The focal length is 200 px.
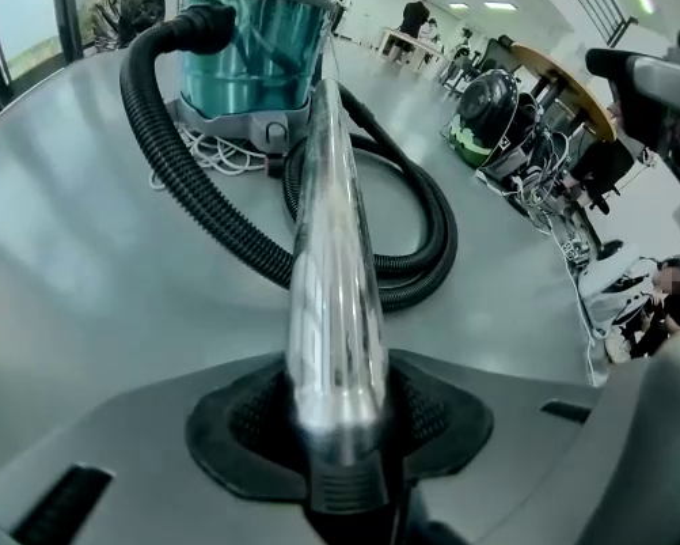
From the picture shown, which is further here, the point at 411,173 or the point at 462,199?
the point at 462,199

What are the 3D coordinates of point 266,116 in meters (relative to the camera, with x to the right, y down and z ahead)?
(-0.141, -0.297, 0.314)

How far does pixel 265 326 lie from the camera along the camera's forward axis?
0.275 m

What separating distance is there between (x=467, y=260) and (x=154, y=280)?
660 mm

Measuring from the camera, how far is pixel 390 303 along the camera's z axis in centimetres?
32.3

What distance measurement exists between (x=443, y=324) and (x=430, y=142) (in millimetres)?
850

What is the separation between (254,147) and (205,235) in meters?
0.239

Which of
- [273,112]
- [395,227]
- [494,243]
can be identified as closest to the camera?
[273,112]

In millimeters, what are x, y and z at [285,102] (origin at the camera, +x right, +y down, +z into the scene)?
(-112, -348, 332)

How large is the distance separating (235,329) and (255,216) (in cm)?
19.9

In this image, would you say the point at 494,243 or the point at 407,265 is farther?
the point at 494,243

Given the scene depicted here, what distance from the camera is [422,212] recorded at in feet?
1.668

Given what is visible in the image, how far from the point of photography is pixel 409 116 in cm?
89.9

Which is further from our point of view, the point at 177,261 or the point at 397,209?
the point at 397,209

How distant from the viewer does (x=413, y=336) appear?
34.5 cm

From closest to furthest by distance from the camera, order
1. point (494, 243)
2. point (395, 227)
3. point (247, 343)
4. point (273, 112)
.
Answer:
1. point (247, 343)
2. point (273, 112)
3. point (395, 227)
4. point (494, 243)

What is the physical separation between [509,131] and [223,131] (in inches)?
43.49

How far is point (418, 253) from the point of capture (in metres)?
0.373

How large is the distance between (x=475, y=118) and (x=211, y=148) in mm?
953

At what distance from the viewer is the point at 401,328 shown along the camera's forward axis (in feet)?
1.131

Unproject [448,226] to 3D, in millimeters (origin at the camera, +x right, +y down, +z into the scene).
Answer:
(248, -101, 430)

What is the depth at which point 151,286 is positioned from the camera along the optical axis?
0.239m

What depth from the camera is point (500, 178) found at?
2.612 feet
